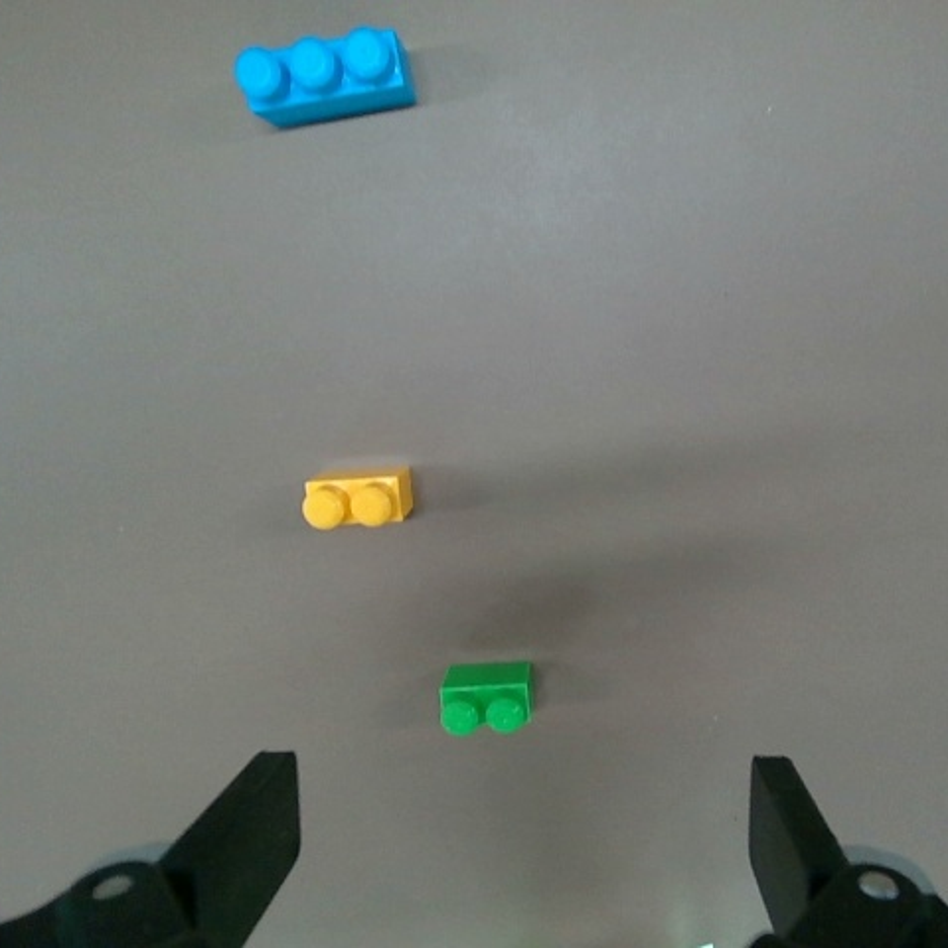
In the wrist camera image, pointing straight at the longer blue plastic three-stud brick at x=315, y=79 requires the gripper to move up.
Along where the gripper points, the separation between its tips and the green block at x=476, y=692 is 36.3cm.
To line up with the longer blue plastic three-stud brick at x=315, y=79, the gripper must shift left.
For the fingertips to be even with the longer blue plastic three-stud brick at x=315, y=79, the arm must advance 30.0cm.
Lining my fingers up with the green block at x=476, y=692 takes a sideways move of 6.0cm to the left.
